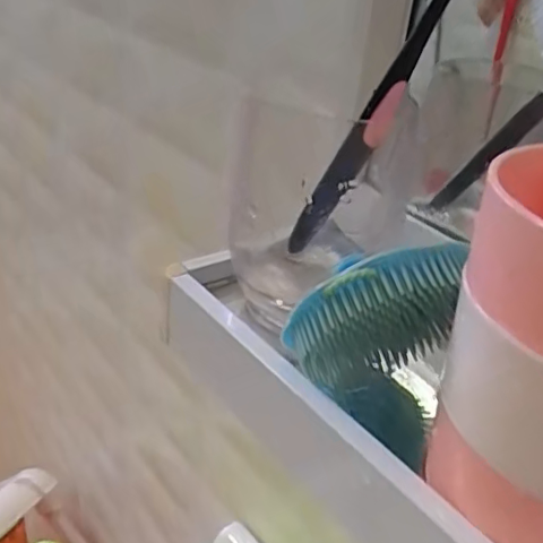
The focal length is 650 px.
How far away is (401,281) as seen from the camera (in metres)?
0.204

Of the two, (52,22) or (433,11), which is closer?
(433,11)

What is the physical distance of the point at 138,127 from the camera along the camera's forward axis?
526 mm

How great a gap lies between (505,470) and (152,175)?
18.00 inches

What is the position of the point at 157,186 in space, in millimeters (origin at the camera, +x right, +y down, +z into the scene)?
(-105, -79, 587)

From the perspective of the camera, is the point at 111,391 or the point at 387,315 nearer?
the point at 387,315

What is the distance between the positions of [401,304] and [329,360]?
0.124ft

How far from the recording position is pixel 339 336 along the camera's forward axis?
0.218 m

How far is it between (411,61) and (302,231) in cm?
9.8

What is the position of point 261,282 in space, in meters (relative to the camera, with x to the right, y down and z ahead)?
(-0.005, 0.005, 0.296)

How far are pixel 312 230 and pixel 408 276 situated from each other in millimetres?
89

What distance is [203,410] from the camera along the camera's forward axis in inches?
23.62

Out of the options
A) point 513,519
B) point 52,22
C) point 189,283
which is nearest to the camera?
point 513,519

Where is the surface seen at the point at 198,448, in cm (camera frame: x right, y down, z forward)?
(-6.9, 16.7, 61.6)

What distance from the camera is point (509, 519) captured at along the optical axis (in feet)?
0.626

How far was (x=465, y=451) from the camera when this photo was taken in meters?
0.200

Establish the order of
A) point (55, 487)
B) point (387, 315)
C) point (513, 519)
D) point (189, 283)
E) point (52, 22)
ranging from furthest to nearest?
point (55, 487) → point (52, 22) → point (189, 283) → point (387, 315) → point (513, 519)

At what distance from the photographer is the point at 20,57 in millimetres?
699

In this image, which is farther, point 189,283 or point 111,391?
point 111,391

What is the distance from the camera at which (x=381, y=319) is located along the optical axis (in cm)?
21.7

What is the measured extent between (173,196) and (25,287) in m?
0.698

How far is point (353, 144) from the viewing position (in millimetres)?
246

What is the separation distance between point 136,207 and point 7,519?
16.27 inches
